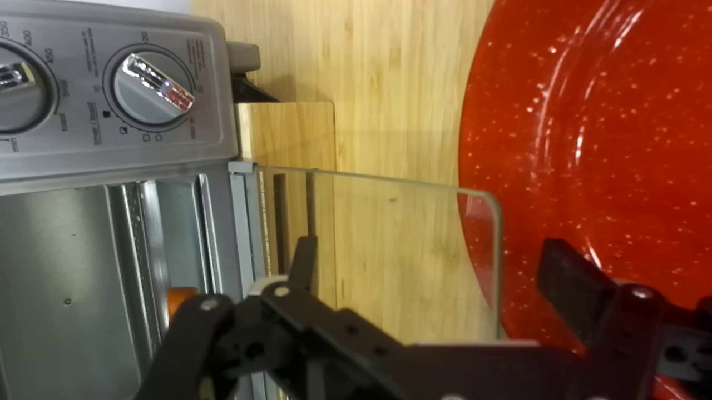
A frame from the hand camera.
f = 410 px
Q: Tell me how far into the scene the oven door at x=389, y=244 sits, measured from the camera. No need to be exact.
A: 10 inches, roughly.
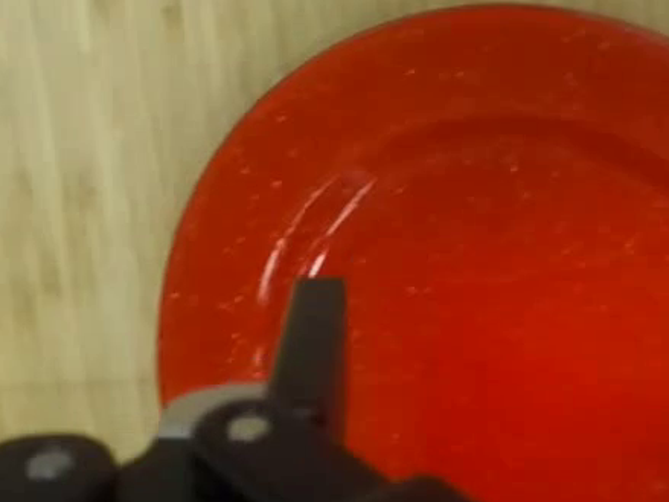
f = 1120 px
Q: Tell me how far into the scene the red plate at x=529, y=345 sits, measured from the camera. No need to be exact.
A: 15 inches, roughly.
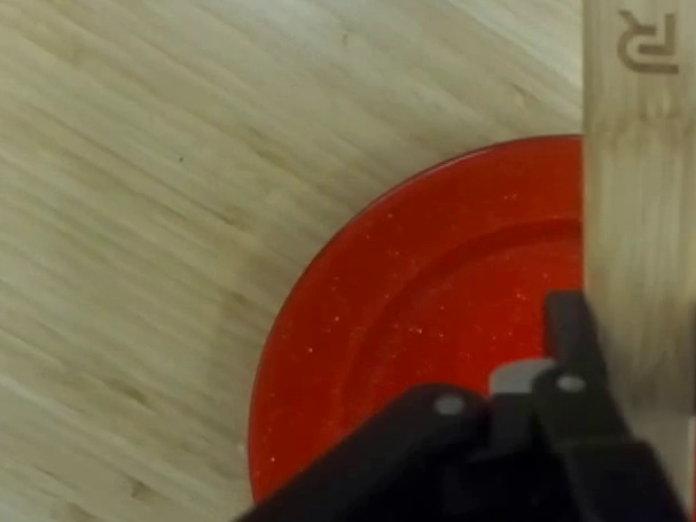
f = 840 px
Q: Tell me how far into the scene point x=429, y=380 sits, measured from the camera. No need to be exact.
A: 14 inches, roughly.
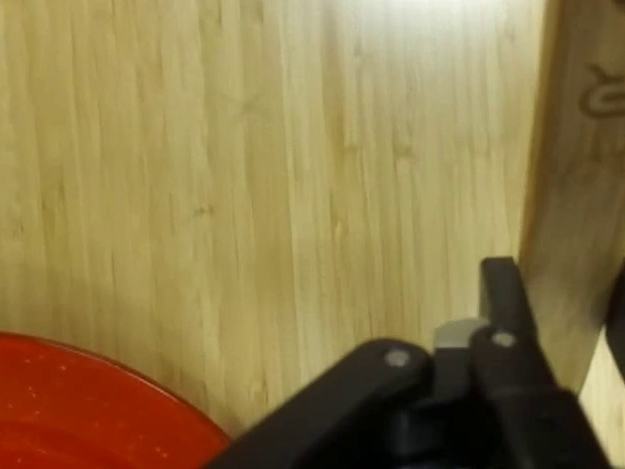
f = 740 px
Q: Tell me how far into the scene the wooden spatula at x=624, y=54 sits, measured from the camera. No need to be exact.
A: 4 inches, roughly.
